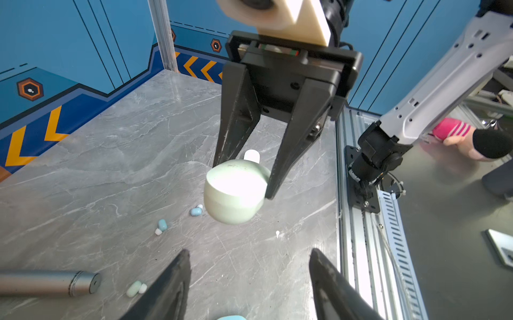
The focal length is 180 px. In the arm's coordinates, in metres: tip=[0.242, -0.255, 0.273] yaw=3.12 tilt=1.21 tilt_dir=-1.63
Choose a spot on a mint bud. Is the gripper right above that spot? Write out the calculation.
Mint bud: at (134, 288)
Where the gripper would land: (232, 310)
Gap right in the image ≈ -0.156 m
Gap up in the image ≈ 0.026 m
Image right, in the arm's axes = (cos(yaw), sin(yaw)) = (cos(3.12), sin(3.12)) = (-1.000, 0.022)
Image up, in the arm's axes = (-sin(yaw), cos(yaw)) = (-0.022, -1.000)
Move = gap right × image right + gap up × image up = -0.156 × (-1.000, 0.022) + 0.026 × (-0.022, -1.000) = (0.155, -0.029) m
Target = tip + move = (0.242, -0.255) + (0.155, -0.029) = (0.397, -0.284) m
Distance to move = √(0.155² + (-0.029)²) = 0.158 m
Lined up (within 0.02 m)? 0.158 ≥ 0.02, so no
